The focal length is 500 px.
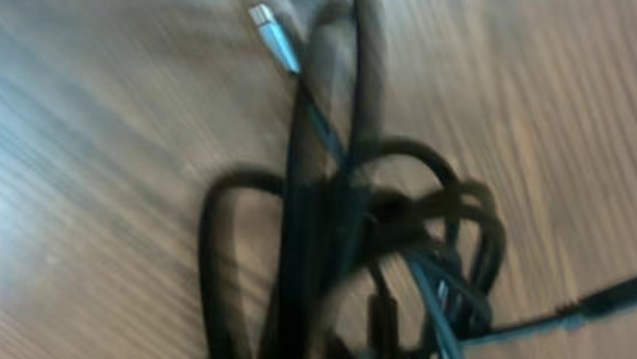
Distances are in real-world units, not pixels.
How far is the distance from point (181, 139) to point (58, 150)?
5.3 cm

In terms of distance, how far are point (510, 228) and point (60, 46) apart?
0.263m

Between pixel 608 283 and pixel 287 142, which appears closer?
pixel 287 142

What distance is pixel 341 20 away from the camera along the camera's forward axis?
221mm

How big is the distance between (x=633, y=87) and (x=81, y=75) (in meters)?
0.286

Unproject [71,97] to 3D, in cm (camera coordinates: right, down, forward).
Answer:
(-10.5, -3.5, 20.4)

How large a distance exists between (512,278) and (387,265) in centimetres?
9.5

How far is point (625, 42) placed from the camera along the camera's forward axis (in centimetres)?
26.9

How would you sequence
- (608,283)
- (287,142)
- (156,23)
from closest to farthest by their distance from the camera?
1. (156,23)
2. (287,142)
3. (608,283)

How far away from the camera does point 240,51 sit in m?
0.215

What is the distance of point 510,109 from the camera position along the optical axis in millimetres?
269

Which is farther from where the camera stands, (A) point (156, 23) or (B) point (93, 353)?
(B) point (93, 353)

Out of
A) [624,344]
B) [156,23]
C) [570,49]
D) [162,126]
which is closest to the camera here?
[156,23]

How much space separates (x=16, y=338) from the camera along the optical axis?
0.818 ft

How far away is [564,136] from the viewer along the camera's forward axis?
0.287m

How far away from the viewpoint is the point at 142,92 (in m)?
0.212

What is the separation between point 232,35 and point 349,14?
5.2 cm

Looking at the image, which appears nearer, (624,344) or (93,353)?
(93,353)

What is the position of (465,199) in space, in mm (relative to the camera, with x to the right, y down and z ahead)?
(83, 11, 288)

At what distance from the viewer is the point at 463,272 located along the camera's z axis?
31.1 cm

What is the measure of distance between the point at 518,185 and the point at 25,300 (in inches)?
10.86

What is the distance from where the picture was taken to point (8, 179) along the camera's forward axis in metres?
0.212

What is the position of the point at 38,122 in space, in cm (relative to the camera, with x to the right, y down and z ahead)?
(-12.0, -2.4, 20.5)
